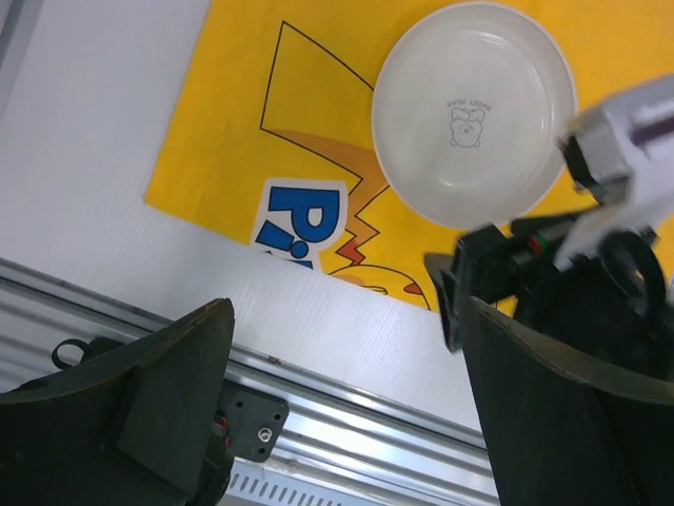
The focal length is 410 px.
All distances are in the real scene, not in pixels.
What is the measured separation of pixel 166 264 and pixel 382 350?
0.749ft

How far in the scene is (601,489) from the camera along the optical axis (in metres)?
0.068

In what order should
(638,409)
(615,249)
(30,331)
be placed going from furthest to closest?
(30,331)
(615,249)
(638,409)

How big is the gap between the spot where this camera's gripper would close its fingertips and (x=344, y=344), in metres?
0.279

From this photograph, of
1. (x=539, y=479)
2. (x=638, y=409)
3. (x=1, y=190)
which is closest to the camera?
(x=638, y=409)

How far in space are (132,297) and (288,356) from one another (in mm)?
157

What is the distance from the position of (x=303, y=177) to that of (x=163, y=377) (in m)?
0.302

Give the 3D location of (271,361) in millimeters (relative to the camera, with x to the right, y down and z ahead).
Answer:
(-71, 107, 411)

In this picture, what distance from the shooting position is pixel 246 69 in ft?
1.160

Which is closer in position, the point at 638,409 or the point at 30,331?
the point at 638,409

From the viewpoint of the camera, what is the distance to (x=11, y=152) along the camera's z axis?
0.340 metres

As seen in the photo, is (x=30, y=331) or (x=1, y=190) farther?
(x=30, y=331)

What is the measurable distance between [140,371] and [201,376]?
1.37 inches

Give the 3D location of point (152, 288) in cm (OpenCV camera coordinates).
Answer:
(-17.6, 3.2, 37.9)

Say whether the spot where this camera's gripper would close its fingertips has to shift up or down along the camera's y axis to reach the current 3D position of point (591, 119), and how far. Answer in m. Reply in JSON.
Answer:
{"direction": "up", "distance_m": 0.073}

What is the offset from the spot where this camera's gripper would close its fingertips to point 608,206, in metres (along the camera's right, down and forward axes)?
(0.119, -0.041, 0.035)

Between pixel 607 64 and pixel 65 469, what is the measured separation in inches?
19.96

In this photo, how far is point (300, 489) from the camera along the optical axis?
44.0cm

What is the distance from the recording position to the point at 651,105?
0.154 metres

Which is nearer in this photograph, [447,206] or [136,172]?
[136,172]

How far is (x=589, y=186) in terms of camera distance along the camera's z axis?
0.175 meters

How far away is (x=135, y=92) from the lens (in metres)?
0.345

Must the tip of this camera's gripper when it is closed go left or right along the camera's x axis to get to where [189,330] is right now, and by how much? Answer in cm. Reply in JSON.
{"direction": "left", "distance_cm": 4.2}

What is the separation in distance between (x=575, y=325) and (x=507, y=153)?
0.811ft

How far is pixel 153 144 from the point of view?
355 millimetres

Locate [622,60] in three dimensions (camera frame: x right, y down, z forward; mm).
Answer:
(279, -192, 405)

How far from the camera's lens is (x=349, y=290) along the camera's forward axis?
0.408 metres
